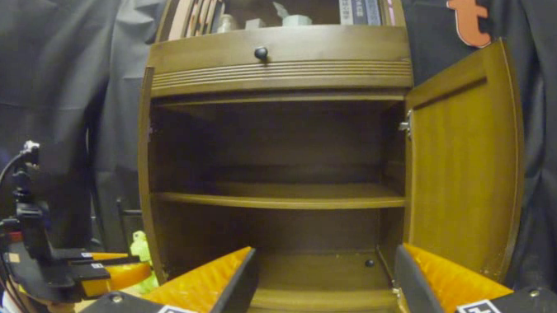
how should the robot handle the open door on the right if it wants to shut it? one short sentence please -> push it gently by its free outer edge so it swings shut on its hinges, keeping the gripper clear of the gap.
Work out how far the wooden shoe cabinet at [280, 69] is from the camera's viewpoint. A rough figure will do. -> 0.49 meters
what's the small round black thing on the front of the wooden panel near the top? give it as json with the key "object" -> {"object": "drawer knob"}
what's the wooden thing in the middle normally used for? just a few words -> storing things
